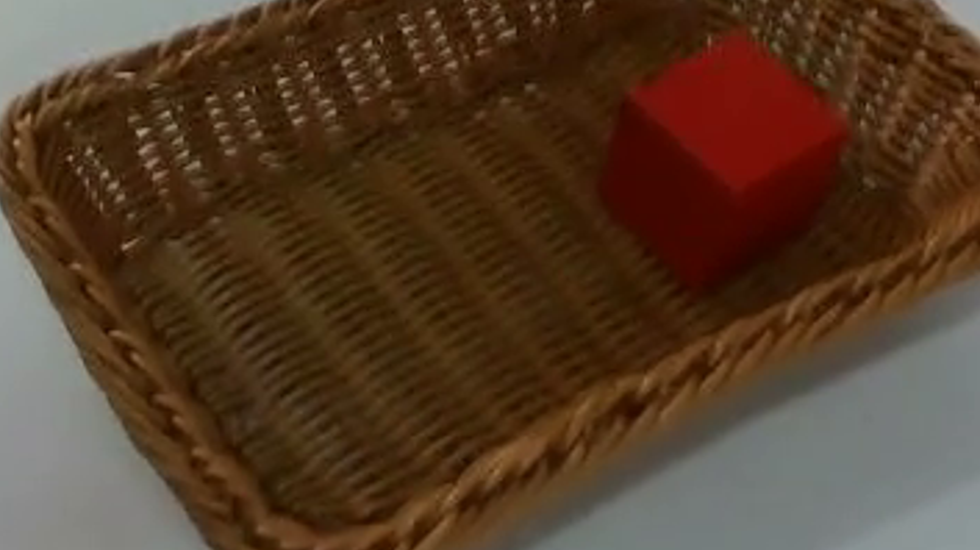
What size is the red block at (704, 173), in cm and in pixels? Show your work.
Physical size ≈ 7.0 cm
Edge pixels: (641, 242), (795, 75)
Apparent size = √((795 - 641)² + (242 - 75)²) = 227 px
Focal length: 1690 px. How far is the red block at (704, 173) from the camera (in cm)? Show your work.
Distance from the camera = focal length × physical size / apparent size = 1690 × 7.0 / 227 = 52.1 cm
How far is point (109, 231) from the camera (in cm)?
53.4
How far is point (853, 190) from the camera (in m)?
0.564
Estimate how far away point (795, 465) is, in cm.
51.0
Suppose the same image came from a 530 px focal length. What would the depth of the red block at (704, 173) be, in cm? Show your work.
Distance from the camera = focal length × physical size / apparent size = 530 × 7.0 / 227 = 16.3 cm
